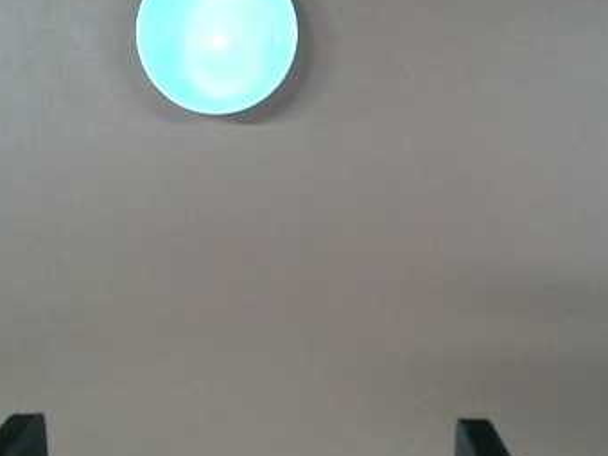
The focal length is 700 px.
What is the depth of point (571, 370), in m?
0.568
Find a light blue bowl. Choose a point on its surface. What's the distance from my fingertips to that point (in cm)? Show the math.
Where the fingertips would meet: at (258, 435), depth ≈ 16.4 cm
Light blue bowl: at (217, 27), depth ≈ 55.2 cm
Ahead = object depth - fingertip depth = 55.2 - 16.4 = 38.8 cm
Right of the fingertips ≈ -5.8 cm
Down from the fingertips ≈ -18.3 cm
Distance = √(ahead² + right² + down²) = √(38.8² + (-5.8)² + (-18.3)²) = 43.3 cm
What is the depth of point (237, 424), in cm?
57.9
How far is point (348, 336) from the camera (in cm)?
57.1
